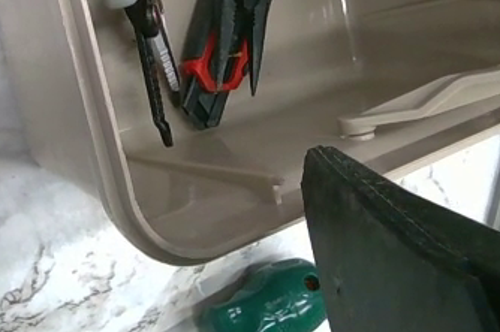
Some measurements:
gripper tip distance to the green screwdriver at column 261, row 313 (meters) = 0.13
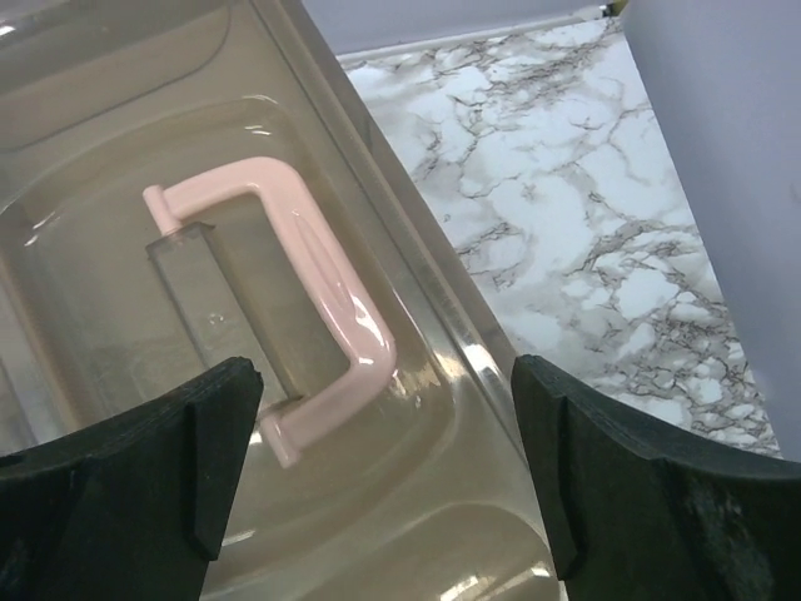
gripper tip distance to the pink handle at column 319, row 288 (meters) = 0.06
